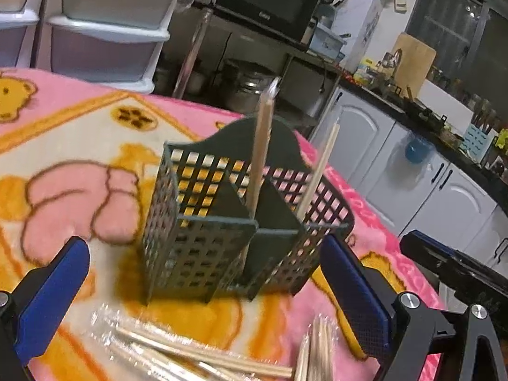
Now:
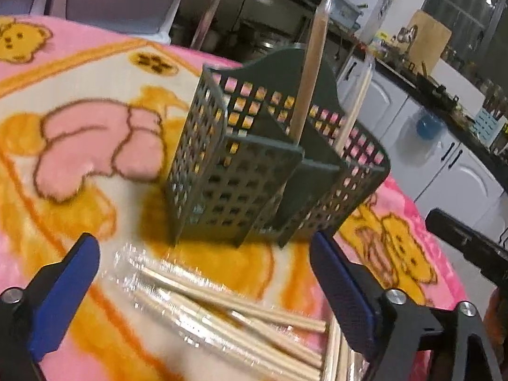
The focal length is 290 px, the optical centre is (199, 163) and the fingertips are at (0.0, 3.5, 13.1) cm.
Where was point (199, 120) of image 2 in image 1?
[161, 195]
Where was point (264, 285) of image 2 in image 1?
[231, 337]
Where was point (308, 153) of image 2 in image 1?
[263, 223]
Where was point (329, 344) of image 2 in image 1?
out of view
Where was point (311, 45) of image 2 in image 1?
[259, 123]
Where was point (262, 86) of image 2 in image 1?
[223, 156]
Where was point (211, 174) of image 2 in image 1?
[171, 248]
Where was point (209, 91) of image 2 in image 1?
[167, 173]
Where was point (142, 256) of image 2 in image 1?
[116, 315]
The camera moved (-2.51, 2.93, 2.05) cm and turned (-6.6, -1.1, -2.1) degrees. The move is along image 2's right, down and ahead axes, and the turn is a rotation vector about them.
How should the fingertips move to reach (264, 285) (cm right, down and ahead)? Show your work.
In image 1: (231, 337)
Lens distortion: large, but it mostly cancels out here
With the camera's turn undone = (231, 337) rotated by (6.6, 1.1, 2.1) degrees = (229, 296)
Disparity in x = 229 − 264 = -35 px
Pixels from centre = 229 − 199 = 30 px
Depth = (focal length × move right − pixels from centre × move ahead) / disparity = (290 × (-2.51) − 30 × 2.05) / (-35) = (-727.9 − 61.5) / (-35) = -789.4 / (-35) = 22.6 cm
Right of the camera ≈ 5.5 cm
Down from the camera ≈ 10.4 cm
Offset = (right, down, depth) − fingertips = (5.5, 10.4, 22.6) − (0.0, 3.5, 13.1) = (5.5, 6.9, 9.5) cm
Would closing now pinch that exact spot? no
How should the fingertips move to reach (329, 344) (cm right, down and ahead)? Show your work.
In image 1: out of view, so can't triangulate
Depth ≈ 18.1 cm
Right of the camera ≈ 10.4 cm
Down from the camera ≈ 14.5 cm
Offset = (right, down, depth) − fingertips = (10.4, 14.5, 18.1) − (0.0, 3.5, 13.1) = (10.4, 11.0, 5.0) cm
Would closing now pinch that exact spot? no
